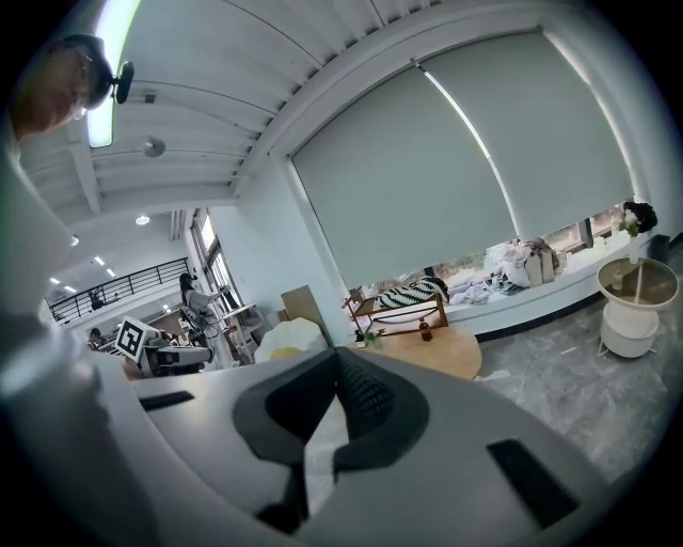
How much is the distance from the spot at [424, 202] to the spot at [261, 247], in m?
=> approx. 2.10 meters
i need the depth for the spot at [414, 329]
Answer in m.
=> approx. 1.07 meters
What's the z-distance of the table located at [454, 349] from the camera, in m?
=> approx. 0.72 meters
